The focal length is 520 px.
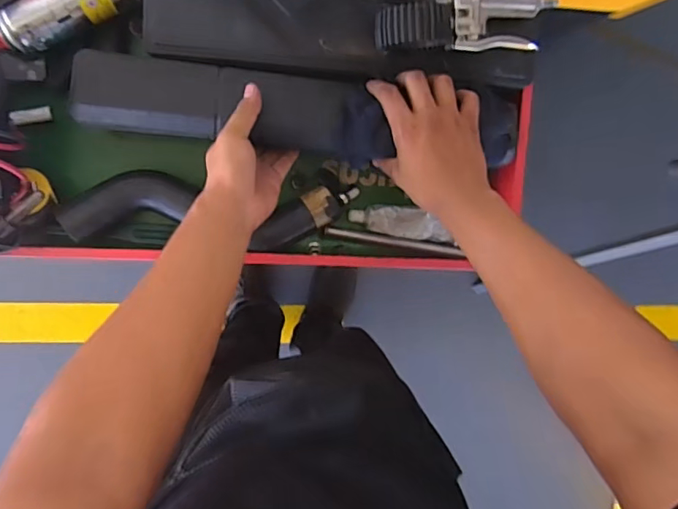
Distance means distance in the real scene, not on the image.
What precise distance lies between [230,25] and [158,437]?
392 mm

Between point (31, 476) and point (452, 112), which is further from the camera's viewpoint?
point (452, 112)

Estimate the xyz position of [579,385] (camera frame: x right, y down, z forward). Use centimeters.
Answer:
(16.3, 8.8, 36.8)

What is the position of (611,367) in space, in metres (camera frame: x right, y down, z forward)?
(0.176, 0.073, 0.353)

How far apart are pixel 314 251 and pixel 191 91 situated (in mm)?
234

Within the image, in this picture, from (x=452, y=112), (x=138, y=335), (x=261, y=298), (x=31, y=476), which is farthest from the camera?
(x=261, y=298)

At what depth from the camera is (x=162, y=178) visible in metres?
0.563

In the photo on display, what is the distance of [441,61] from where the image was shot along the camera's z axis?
21.35 inches

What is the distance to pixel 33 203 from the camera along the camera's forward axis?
1.662 feet

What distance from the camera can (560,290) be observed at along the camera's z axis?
0.396m

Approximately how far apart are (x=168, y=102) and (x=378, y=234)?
28.7 centimetres

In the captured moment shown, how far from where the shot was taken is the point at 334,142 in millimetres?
547

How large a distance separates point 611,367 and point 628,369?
1.0 centimetres

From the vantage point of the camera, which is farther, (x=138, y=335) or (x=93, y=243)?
(x=93, y=243)

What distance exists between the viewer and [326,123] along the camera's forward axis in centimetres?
54.3

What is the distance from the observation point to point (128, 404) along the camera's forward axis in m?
0.332

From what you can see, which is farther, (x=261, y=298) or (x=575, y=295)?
(x=261, y=298)

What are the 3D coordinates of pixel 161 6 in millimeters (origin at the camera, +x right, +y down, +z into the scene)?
(-178, -248, 497)

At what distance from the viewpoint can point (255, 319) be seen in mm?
1118

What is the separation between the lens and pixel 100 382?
33.1cm

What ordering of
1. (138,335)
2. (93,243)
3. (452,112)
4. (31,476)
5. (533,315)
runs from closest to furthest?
1. (31,476)
2. (138,335)
3. (533,315)
4. (452,112)
5. (93,243)

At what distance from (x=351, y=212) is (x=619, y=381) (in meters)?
0.359

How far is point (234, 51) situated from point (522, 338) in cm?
38.6
